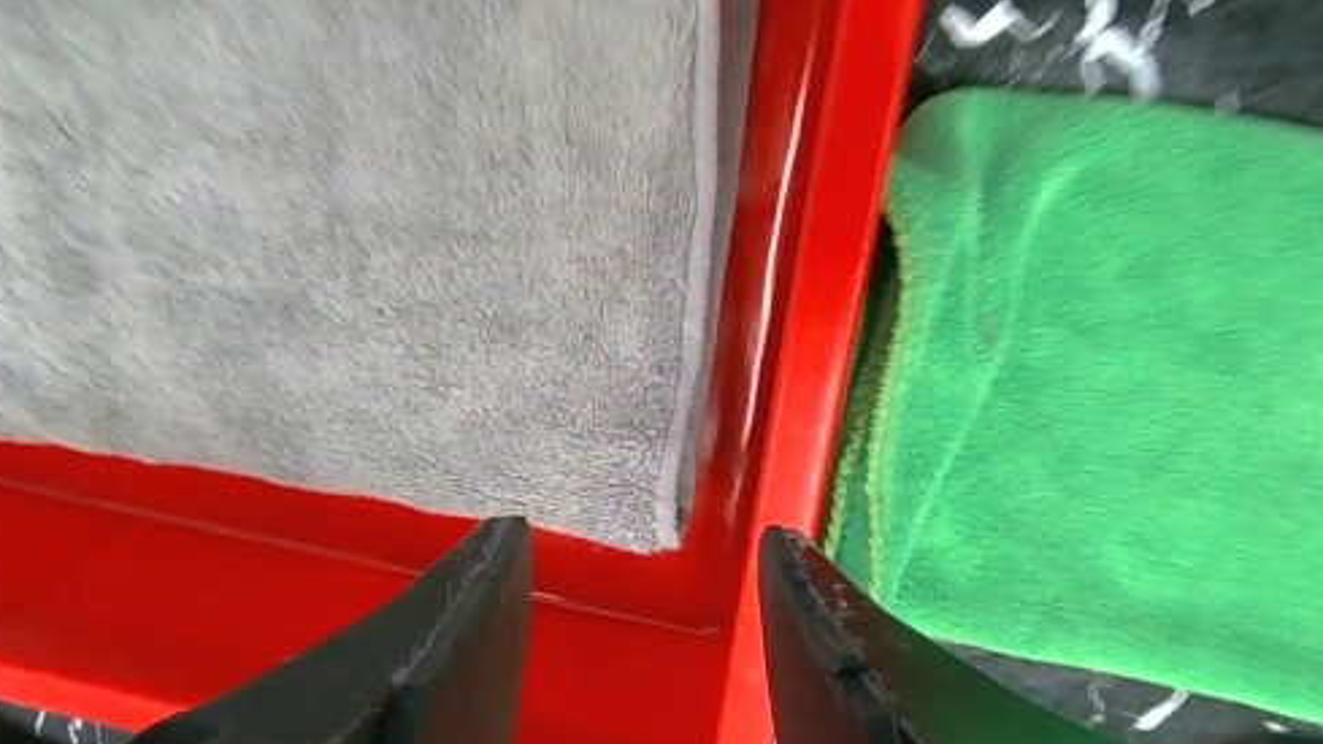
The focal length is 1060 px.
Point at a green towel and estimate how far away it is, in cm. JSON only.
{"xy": [1183, 428], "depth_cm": 26.2}
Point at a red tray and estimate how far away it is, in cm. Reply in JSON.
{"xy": [106, 591], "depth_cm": 31.1}
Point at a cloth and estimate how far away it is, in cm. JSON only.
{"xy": [263, 117], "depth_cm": 26.4}
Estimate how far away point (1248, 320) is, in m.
0.252
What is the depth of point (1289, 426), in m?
0.257
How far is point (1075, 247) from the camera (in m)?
0.254
